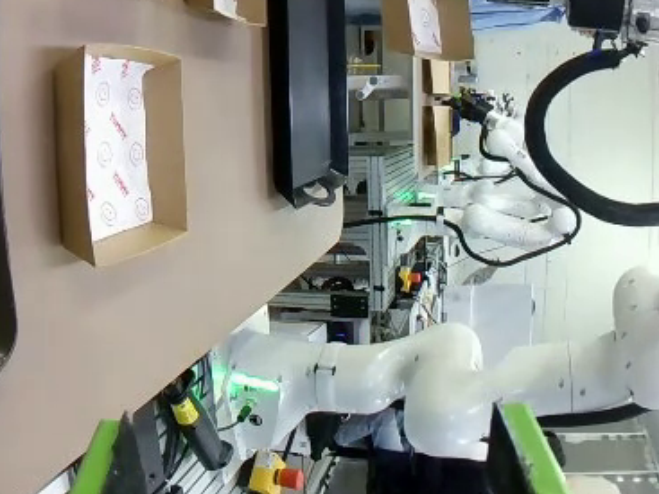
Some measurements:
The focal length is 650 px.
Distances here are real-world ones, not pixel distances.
Q1. What is the distance between point column 67, row 142 and point column 293, row 356, measured point to point?
A1. 67.1 centimetres

Q2. When you look at this picture and think about how far things are from the camera, which would you say is nearer, point column 645, row 139 or point column 67, row 142?
A2. point column 67, row 142

Q3. Point column 293, row 356 and point column 20, row 453: which is further from the camera?
A3. point column 293, row 356

Q4. Seen from the camera, which is farther off, point column 543, row 42 or point column 214, row 126?
A4. point column 543, row 42

Q5. Tell me the distance from the viewpoint to point column 114, row 94.
A5. 45.6 centimetres

Q6. Could you tell me how far apart point column 214, row 126 and point column 543, row 42 really are?
A6. 442.9 centimetres

